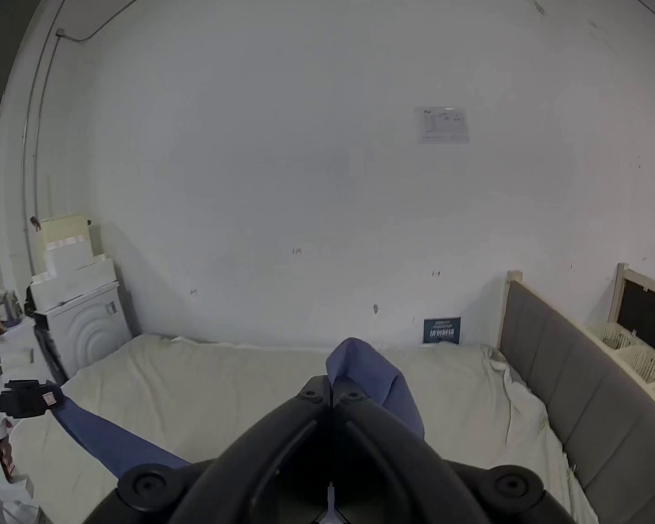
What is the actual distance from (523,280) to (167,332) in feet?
6.664

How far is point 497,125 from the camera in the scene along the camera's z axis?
0.871 metres

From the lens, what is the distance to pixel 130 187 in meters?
1.283

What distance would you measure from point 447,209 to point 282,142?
0.763m

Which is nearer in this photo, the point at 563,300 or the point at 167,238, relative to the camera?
the point at 563,300

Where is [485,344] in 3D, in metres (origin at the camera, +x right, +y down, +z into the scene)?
(0.727, 0.380, 1.027)

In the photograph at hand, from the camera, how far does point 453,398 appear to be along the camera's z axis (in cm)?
70.9

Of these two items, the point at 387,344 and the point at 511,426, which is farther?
the point at 387,344

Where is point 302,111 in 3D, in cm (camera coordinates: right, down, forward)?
(-11.3, -65.6, 101.7)

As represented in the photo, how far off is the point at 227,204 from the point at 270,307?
54.0cm

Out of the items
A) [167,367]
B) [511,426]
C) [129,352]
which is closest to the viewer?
[511,426]

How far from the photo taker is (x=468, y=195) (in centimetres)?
97.0

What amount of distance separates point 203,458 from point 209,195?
1.114 metres

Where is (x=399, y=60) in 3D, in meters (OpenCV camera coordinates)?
(0.307, -0.876, 0.886)

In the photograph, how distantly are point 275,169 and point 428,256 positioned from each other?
76.6 centimetres

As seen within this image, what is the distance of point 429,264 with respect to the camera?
1066 mm

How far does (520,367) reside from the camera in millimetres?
732

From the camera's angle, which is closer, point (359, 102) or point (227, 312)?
point (359, 102)

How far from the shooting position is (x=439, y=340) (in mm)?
1122

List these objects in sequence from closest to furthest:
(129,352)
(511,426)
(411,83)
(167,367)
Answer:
1. (511,426)
2. (411,83)
3. (167,367)
4. (129,352)

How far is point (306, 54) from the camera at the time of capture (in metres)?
0.947

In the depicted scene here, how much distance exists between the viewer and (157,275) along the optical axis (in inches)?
53.96

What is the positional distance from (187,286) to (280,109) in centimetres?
104.2
